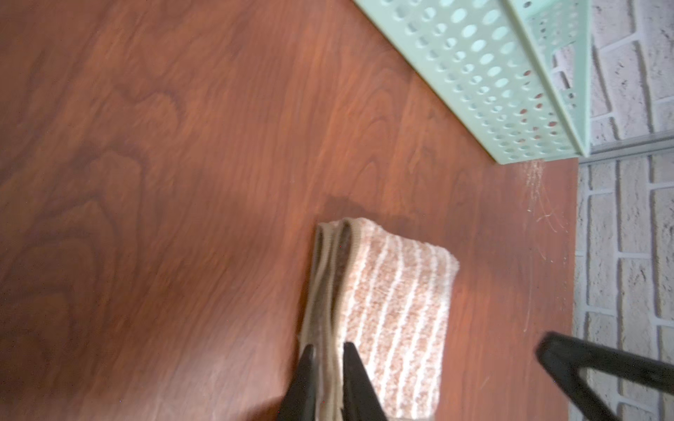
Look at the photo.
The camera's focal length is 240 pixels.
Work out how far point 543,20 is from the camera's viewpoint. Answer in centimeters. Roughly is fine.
The camera is 33 centimeters from point 543,20.
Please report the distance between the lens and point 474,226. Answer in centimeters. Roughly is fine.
Looks like 27 centimeters.
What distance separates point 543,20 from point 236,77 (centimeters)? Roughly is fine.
The distance is about 44 centimeters.
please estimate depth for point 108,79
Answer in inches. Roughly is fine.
Approximately 4 inches.
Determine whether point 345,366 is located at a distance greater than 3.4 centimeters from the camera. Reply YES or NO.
YES
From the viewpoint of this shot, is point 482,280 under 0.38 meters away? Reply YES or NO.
YES
